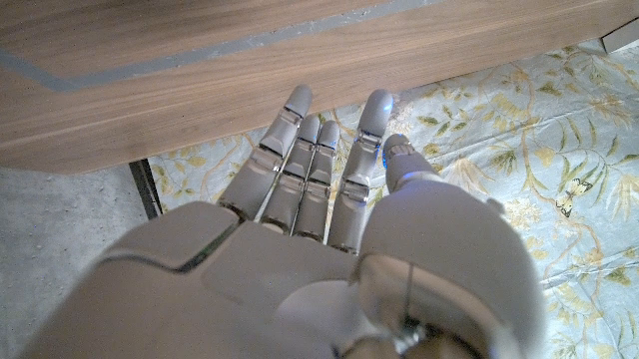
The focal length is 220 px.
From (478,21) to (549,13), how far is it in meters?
0.165

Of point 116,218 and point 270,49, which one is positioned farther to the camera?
point 116,218

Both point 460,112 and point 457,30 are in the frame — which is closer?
point 457,30

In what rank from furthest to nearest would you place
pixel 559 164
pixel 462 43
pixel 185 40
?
pixel 559 164 → pixel 462 43 → pixel 185 40

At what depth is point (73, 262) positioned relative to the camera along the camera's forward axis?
1.336 ft

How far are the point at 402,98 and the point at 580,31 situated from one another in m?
0.431

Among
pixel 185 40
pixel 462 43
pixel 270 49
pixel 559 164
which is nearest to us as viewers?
pixel 185 40

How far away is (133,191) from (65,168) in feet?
0.429

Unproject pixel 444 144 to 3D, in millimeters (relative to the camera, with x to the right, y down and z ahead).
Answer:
(280, -92, 513)

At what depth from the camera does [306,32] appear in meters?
0.261

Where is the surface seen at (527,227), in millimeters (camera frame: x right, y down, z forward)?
(464, 85, 504)

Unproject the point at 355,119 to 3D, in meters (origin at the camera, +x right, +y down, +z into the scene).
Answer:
(0.076, -0.147, 0.516)

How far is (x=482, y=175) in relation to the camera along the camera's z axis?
0.497 meters

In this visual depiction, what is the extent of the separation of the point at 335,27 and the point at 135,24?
0.200m

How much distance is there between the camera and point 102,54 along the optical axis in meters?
0.211

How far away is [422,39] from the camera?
349mm

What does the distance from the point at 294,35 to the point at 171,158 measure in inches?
15.87

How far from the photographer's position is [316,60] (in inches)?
12.52

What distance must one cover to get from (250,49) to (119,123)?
0.751 feet

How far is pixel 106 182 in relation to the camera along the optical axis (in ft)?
1.677

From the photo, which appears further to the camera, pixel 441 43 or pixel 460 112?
pixel 460 112

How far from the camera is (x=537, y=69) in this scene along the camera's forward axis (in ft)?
1.802

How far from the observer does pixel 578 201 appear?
499 mm
